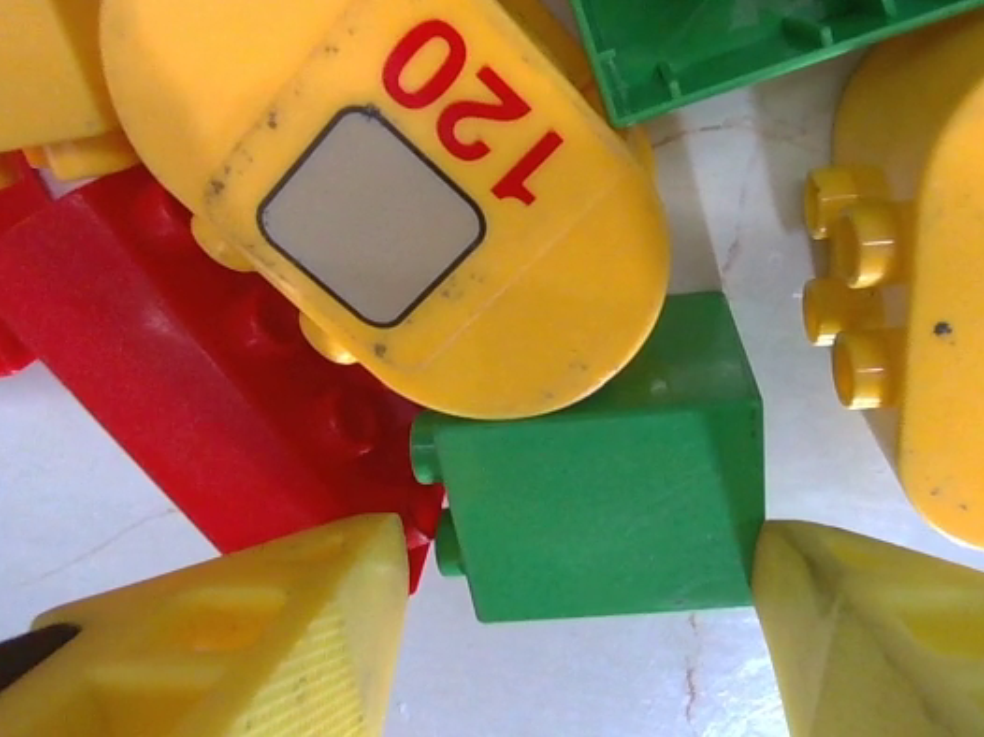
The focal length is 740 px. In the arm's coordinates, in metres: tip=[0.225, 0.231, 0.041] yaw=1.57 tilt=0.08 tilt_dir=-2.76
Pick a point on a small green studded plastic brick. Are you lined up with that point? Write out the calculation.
Small green studded plastic brick: pixel (614, 504)
Spot straight below the gripper: (590, 550)
Gap right in the image ≈ 0.003 m
Gap up in the image ≈ 0.007 m
Image right, in the arm's axes = (cos(yaw), sin(yaw)) = (cos(1.57), sin(1.57)) = (0.001, 1.000)
Image up, in the arm's axes = (-sin(yaw), cos(yaw)) = (-1.000, 0.001)
Move = gap right × image right + gap up × image up = 0.003 × (0.001, 1.000) + 0.007 × (-1.000, 0.001) = (-0.007, 0.003) m
Goal = tip + move = (0.225, 0.231) + (-0.007, 0.003) = (0.218, 0.234) m
Length of the move = √((-0.007)² + 0.003²) = 0.008 m
Lined up (within 0.02 m)? 0.008 < 0.02, so yes
